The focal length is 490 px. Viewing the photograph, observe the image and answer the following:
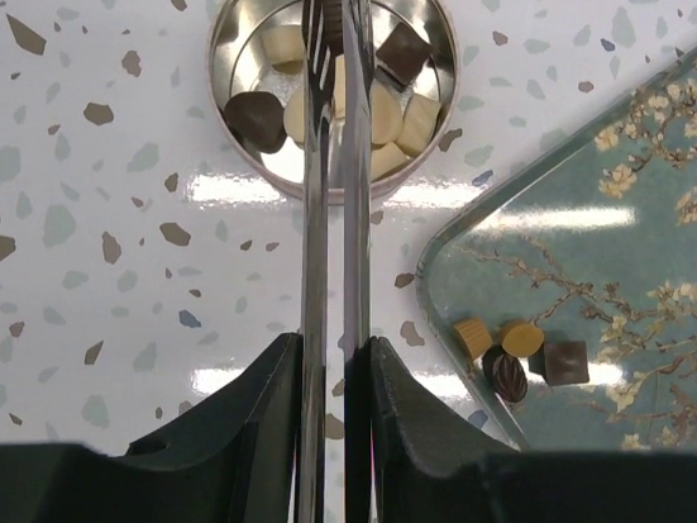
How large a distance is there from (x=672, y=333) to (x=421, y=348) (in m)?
0.165

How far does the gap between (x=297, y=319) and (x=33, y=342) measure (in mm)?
171

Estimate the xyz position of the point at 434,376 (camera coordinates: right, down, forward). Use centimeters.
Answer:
(5.7, 7.6, 32.3)

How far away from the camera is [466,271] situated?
317 millimetres

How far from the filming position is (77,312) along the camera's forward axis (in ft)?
1.050

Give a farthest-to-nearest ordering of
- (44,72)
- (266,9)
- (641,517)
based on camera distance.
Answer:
(44,72) > (266,9) > (641,517)

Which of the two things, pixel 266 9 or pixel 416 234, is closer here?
pixel 266 9

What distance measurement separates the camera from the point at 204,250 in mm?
320

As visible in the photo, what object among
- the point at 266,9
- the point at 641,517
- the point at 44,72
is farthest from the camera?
the point at 44,72

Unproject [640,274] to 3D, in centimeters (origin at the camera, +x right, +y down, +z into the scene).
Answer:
(19.2, 0.8, 31.6)

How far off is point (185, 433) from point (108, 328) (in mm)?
277

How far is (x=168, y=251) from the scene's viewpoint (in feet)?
1.050

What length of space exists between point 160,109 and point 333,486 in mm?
270

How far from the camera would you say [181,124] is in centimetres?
31.9

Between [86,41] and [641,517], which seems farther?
[86,41]

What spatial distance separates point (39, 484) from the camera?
0.106ft

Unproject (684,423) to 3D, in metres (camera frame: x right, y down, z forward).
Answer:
(0.223, 0.107, 0.317)

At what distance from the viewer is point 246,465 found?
74 mm

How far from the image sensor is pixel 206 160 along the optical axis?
0.320 m

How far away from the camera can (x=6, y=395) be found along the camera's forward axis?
320mm

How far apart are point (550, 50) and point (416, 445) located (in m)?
0.326

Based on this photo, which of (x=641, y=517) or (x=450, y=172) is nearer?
(x=641, y=517)

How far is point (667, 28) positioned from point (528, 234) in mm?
170
